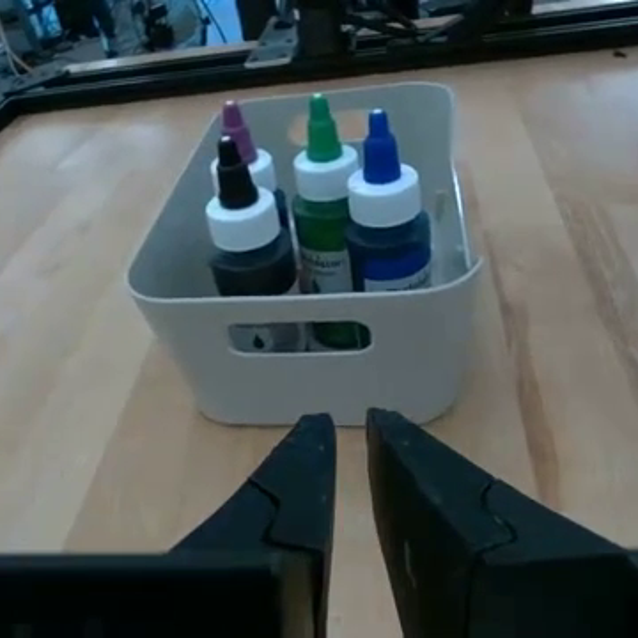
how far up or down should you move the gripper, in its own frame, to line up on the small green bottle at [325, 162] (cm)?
3.8 up
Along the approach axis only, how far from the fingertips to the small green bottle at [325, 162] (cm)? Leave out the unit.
14.2
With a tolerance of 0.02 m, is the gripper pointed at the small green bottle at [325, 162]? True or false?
false
